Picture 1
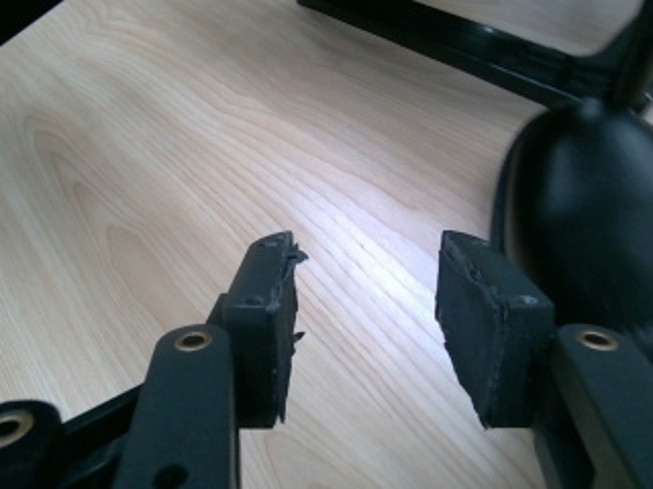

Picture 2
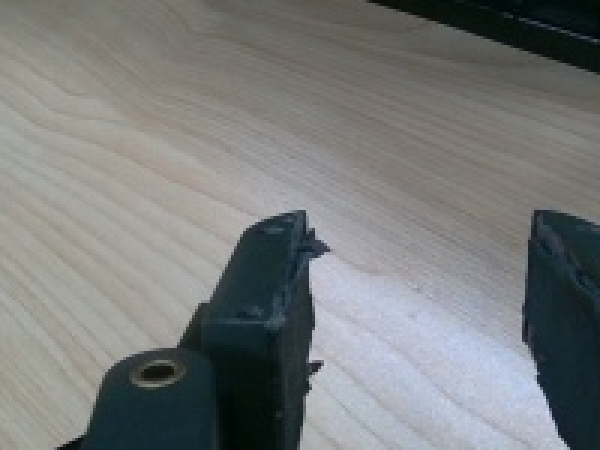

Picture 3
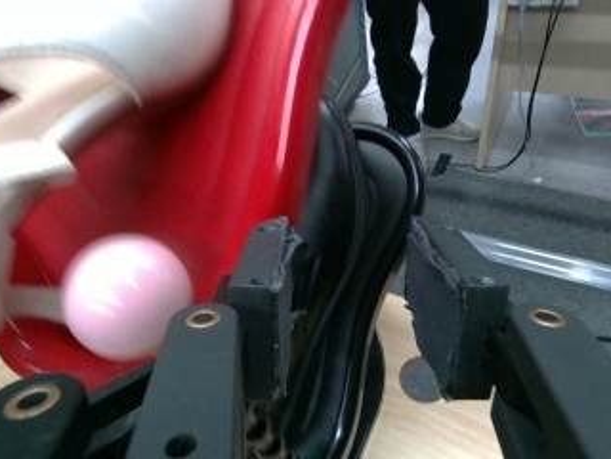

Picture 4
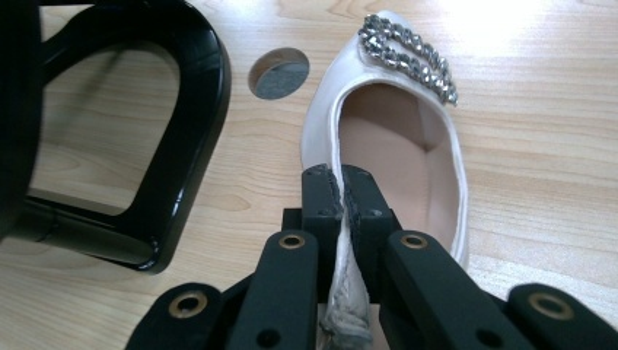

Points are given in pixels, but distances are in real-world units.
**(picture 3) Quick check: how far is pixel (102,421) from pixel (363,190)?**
9.9 in

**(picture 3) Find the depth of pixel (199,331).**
2.6 in

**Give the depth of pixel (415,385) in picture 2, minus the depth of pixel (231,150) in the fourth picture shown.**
-2.3 in

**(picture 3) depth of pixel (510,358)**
2.6 in

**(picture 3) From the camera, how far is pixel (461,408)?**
15.5 in

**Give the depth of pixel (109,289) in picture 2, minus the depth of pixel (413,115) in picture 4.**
1.6 in

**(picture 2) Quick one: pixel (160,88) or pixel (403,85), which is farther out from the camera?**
pixel (160,88)

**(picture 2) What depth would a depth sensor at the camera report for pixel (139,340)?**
8.0 in

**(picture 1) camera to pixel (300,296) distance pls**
9.0 in

